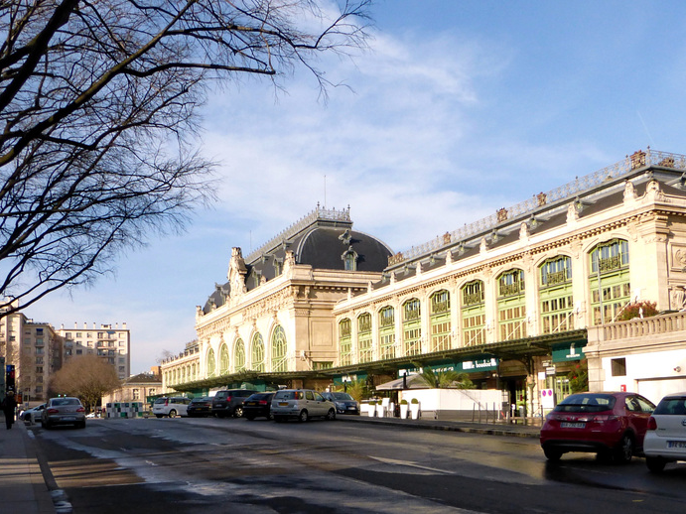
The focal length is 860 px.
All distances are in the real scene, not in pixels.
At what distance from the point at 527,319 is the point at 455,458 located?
37.0m

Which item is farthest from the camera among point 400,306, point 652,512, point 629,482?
point 400,306

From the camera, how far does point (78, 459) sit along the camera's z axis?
780 inches

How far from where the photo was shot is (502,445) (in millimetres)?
22736

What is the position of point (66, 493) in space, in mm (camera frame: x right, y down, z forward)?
(-4257, 3641, 13290)

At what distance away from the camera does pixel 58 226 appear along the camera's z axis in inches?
858

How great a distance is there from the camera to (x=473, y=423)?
3516cm

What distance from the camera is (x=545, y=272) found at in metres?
52.8

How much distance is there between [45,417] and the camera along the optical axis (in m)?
39.3

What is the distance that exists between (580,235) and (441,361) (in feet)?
52.6

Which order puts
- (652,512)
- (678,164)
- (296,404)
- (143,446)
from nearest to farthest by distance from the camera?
(652,512) → (143,446) → (296,404) → (678,164)

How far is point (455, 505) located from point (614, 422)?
750cm

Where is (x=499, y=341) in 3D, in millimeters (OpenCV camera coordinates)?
(9636, 5214, 52771)

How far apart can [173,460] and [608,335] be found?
1745cm

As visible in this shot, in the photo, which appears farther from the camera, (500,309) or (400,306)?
(400,306)

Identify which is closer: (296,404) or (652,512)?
(652,512)

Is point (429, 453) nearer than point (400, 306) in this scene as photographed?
Yes

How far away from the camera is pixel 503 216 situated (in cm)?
6412

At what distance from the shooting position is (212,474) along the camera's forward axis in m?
15.3

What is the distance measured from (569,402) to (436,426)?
610 inches

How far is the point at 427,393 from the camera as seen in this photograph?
46296 mm

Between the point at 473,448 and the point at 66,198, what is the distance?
443 inches

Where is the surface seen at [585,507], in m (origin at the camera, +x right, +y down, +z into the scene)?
(3.06, 3.17, 10.85)
